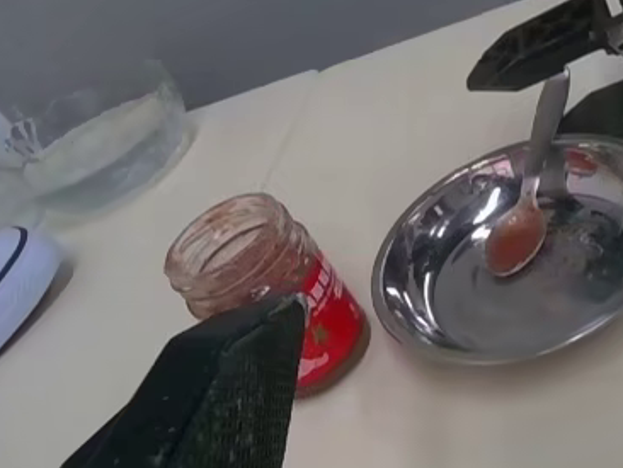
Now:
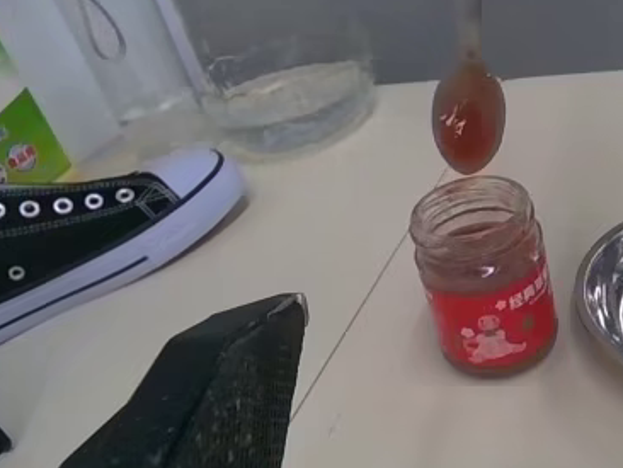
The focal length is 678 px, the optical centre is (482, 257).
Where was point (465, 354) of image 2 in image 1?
hidden
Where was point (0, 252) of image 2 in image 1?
out of view
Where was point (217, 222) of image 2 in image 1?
[36, 302]
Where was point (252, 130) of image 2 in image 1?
[62, 193]
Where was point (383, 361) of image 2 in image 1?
hidden
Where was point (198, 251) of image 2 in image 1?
[24, 337]
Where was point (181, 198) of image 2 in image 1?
out of view
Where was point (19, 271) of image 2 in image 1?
out of view
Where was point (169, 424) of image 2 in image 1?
on the gripper
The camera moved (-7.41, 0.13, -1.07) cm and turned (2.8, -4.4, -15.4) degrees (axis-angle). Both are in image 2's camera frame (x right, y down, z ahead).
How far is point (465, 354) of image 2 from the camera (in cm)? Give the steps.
Same point in image 1: hidden, so can't triangulate
Depth by eye: about 30.4 cm
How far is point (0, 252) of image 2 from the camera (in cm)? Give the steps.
Same point in image 1: out of view, so can't triangulate
Depth by eye: about 40.7 cm
